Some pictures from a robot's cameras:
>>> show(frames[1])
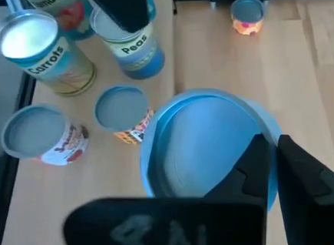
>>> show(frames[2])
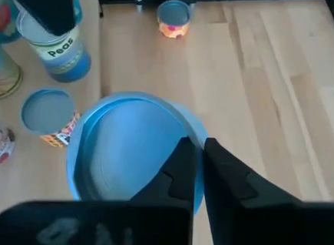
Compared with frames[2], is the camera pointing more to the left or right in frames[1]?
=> left
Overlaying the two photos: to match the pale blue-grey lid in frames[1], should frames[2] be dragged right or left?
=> right
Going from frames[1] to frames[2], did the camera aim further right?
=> yes
